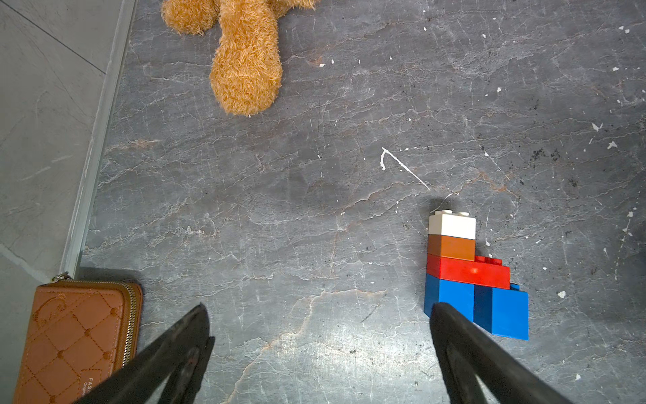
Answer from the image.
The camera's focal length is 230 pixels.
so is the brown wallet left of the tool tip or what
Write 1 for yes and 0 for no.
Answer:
1
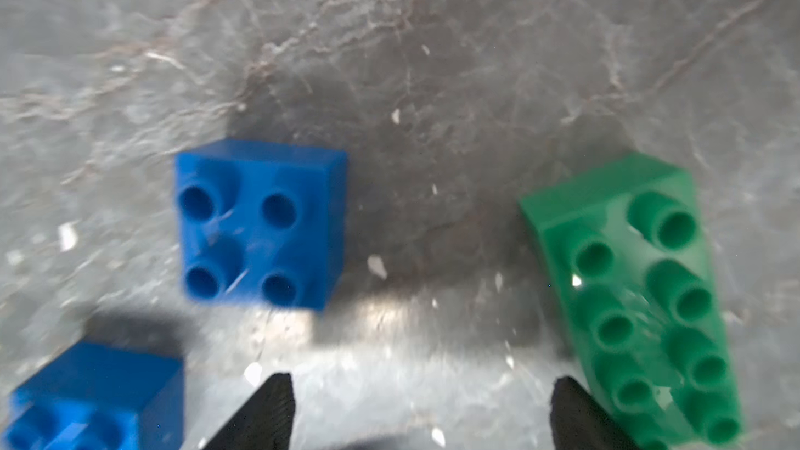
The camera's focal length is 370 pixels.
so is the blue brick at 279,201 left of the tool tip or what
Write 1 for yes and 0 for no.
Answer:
1
